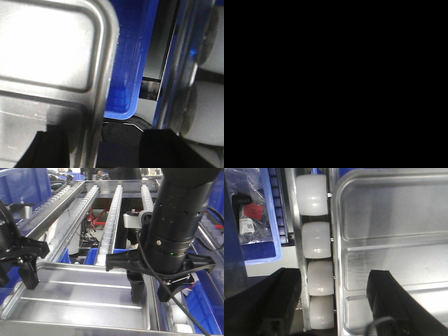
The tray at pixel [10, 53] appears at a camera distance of 10 centimeters.
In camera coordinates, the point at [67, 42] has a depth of 10 centimeters.
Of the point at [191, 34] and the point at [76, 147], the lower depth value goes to the point at [191, 34].
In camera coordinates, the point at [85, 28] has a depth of 10 centimeters.
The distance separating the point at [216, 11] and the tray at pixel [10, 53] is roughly 8 centimeters.
